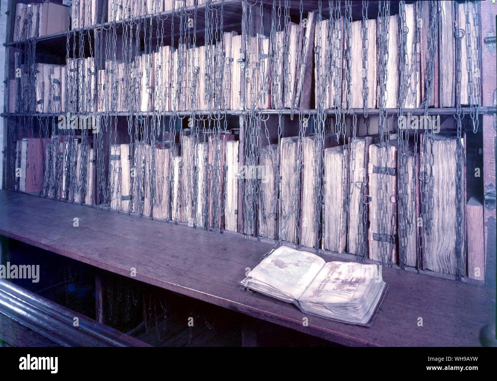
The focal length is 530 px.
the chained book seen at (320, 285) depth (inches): 58.3
